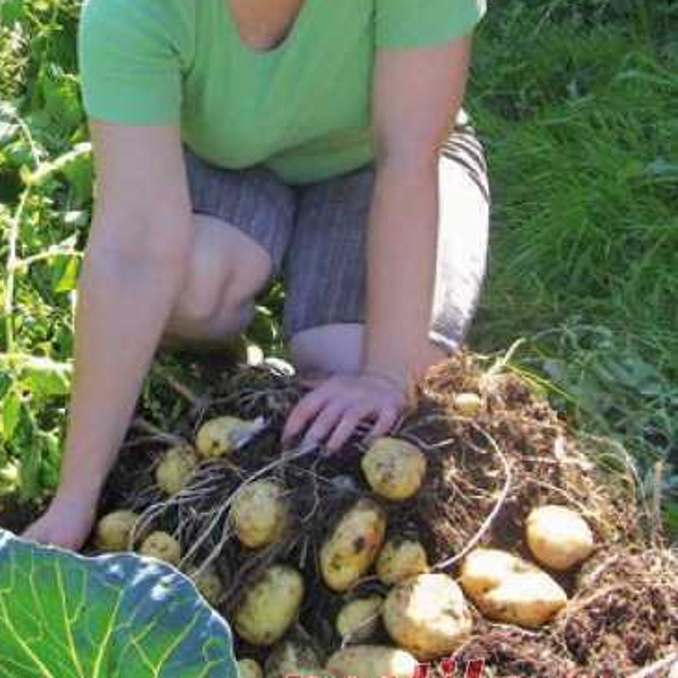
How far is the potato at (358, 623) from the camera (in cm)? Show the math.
Edges: (357, 598), (357, 644)
Actual size ≈ 5.8 cm
Apparent size = 644 − 598 = 46 px
Focal length ≈ 1630 px
Depth = focal length × actual size / apparent size = 1630 × 5.8 / 46 = 205.5 cm
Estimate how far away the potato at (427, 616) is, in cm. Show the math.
Edges: (381, 616), (471, 616)
Actual size ≈ 11.1 cm
Apparent size = 471 − 381 = 90 px
Depth = focal length × actual size / apparent size = 1630 × 11.1 / 90 = 201.0 cm
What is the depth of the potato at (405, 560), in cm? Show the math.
Edges: (375, 563), (428, 563)
Actual size ≈ 6.8 cm
Apparent size = 428 − 375 = 53 px
Depth = focal length × actual size / apparent size = 1630 × 6.8 / 53 = 209.1 cm
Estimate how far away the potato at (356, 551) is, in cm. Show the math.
Edges: (380, 506), (327, 586)
Actual size ≈ 12.4 cm
Apparent size = √((380 − 327)² + (586 − 506)²) = 96 px
Depth = focal length × actual size / apparent size = 1630 × 12.4 / 96 = 210.5 cm
